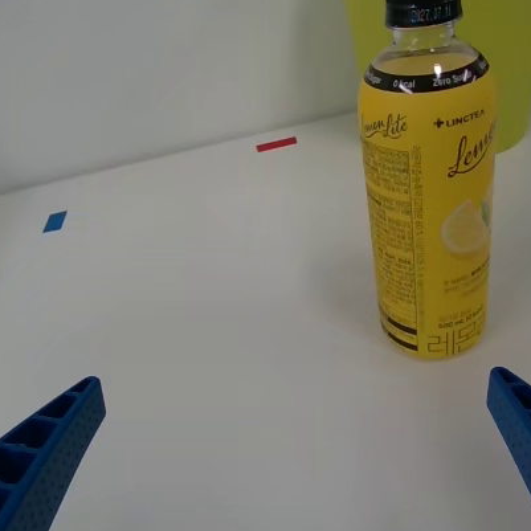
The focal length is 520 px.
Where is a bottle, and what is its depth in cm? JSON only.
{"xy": [427, 118], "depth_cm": 21.6}
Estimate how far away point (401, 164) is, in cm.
23.3
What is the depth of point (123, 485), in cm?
27.3
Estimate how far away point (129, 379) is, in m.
0.338
